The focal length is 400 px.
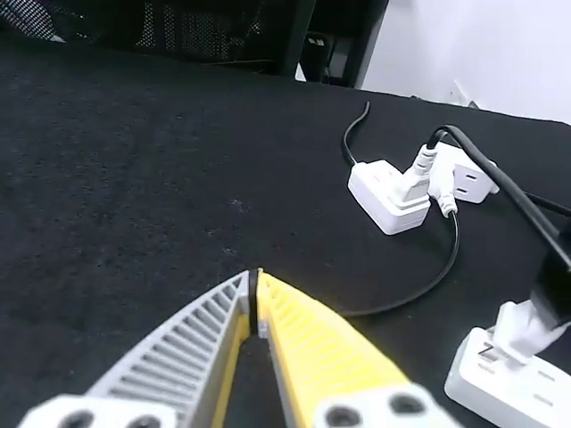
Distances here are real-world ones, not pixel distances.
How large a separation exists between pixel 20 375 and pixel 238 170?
0.159 m

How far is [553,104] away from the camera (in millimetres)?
1096

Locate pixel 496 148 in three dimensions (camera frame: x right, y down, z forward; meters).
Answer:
(0.184, -0.051, 0.338)

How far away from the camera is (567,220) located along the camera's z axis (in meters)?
0.280

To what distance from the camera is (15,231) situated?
19.9cm

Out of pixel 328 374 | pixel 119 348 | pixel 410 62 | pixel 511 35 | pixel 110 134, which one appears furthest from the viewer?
pixel 410 62

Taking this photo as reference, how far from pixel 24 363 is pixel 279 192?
156 mm

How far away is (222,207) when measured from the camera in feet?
0.772

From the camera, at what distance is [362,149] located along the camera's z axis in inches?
12.10

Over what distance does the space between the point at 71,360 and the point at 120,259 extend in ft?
0.171

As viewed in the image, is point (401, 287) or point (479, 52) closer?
point (401, 287)

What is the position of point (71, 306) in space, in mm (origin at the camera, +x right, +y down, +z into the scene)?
(-88, 41, 175)

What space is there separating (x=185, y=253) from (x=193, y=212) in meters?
0.030

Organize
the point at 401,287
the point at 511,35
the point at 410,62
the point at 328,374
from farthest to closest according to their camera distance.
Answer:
the point at 410,62 → the point at 511,35 → the point at 401,287 → the point at 328,374

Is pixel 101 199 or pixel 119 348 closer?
pixel 119 348

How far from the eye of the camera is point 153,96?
314 millimetres

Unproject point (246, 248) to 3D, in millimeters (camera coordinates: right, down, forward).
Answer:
(-15, 20, 215)

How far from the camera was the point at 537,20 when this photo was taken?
3.959 feet

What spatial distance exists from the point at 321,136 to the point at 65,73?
207 mm

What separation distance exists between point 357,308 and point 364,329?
0.011 metres

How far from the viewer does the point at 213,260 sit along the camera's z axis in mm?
206

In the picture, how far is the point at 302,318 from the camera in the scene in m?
0.109

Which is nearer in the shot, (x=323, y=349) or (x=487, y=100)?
(x=323, y=349)
